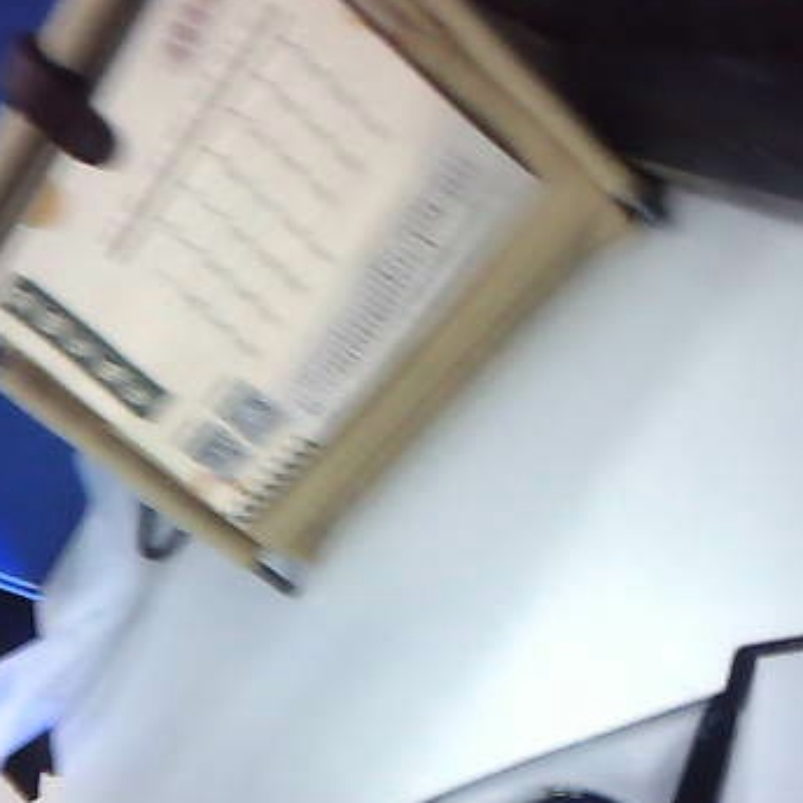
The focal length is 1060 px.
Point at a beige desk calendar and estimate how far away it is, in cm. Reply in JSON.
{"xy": [341, 192], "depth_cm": 31.0}
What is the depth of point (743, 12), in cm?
25.0
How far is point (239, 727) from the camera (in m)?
0.379
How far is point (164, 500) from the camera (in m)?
0.373
